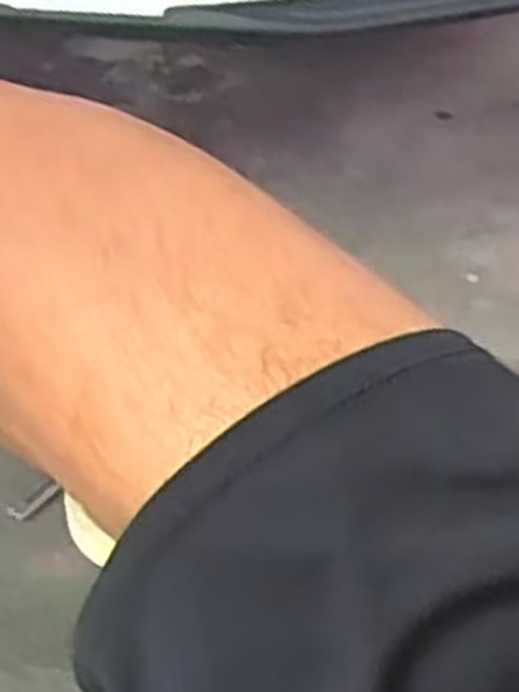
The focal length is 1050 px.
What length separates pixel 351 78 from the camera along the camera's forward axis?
3.443 ft

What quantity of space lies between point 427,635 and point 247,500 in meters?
0.060

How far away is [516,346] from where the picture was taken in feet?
2.436

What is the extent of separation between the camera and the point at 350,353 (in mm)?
294

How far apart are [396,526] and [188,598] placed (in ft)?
0.221

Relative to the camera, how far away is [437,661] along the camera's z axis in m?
0.273

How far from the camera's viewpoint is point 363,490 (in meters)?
0.273

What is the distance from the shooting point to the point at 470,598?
269 millimetres

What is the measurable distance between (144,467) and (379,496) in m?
0.067

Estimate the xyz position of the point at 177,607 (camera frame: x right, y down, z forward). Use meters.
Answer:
(-0.024, 0.076, 0.302)

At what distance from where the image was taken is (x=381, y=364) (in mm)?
294

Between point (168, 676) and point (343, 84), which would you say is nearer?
point (168, 676)

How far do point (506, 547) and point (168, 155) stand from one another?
0.155 meters

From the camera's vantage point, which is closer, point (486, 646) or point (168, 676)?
point (486, 646)

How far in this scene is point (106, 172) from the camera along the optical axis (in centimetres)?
31.3

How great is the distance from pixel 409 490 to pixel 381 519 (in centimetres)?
1.1

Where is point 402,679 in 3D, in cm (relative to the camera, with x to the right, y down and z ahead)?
(3.9, 9.0, 27.5)

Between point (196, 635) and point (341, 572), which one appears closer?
point (341, 572)

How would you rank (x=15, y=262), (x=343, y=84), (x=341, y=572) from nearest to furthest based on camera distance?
(x=341, y=572) → (x=15, y=262) → (x=343, y=84)

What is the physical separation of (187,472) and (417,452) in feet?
0.207

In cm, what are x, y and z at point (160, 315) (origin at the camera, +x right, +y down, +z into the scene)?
(-2.7, -0.8, 29.2)

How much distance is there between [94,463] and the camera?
30.1 cm

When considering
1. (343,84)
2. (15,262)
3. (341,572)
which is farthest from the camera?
(343,84)
